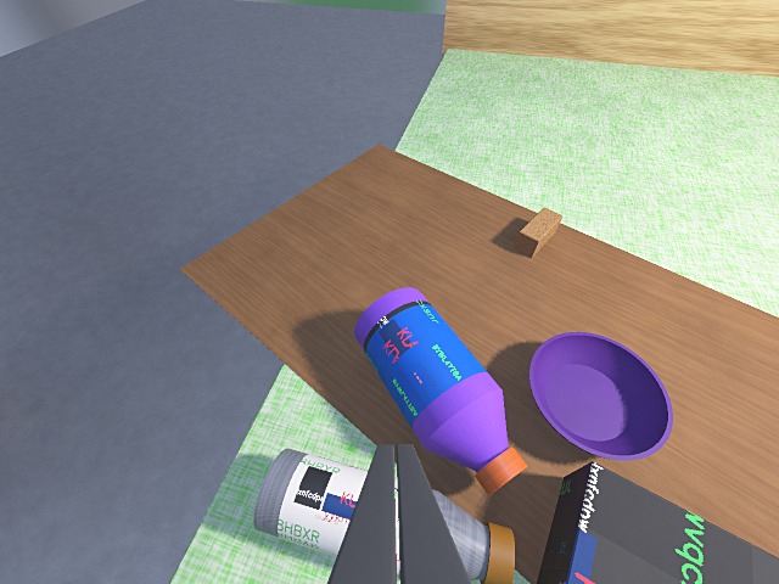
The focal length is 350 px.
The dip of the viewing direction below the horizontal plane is 52°.
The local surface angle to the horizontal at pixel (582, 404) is 0°.
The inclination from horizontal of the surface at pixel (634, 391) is 49°.
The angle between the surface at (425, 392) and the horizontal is 36°.
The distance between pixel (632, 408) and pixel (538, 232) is 0.18m.
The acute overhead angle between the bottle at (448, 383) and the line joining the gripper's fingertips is 60°.
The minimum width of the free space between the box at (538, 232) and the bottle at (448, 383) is 0.14m.
